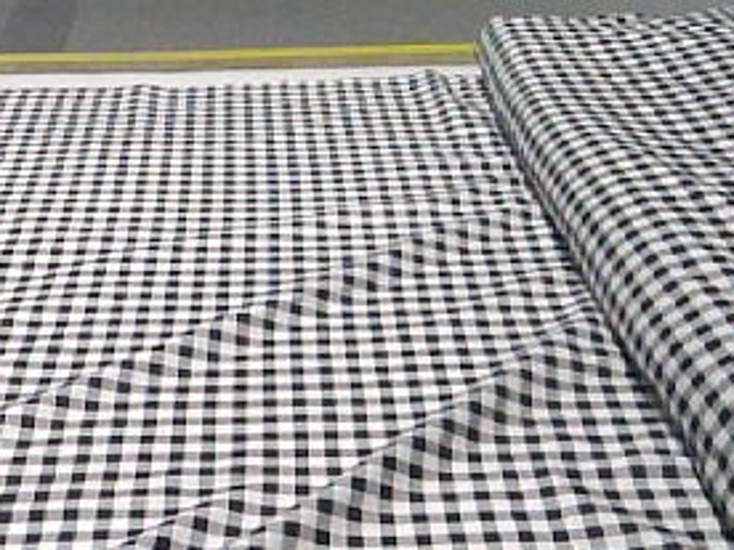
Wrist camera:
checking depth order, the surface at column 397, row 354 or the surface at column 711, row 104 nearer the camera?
The surface at column 397, row 354
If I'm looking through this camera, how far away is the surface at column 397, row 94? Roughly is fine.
Roughly 1.4m
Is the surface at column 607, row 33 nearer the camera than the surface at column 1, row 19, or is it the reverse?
The surface at column 607, row 33
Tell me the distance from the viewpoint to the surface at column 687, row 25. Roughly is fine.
Roughly 1.4m
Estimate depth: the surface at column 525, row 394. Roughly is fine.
Roughly 0.9m
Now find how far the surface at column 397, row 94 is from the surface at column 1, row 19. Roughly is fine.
Roughly 2.2m
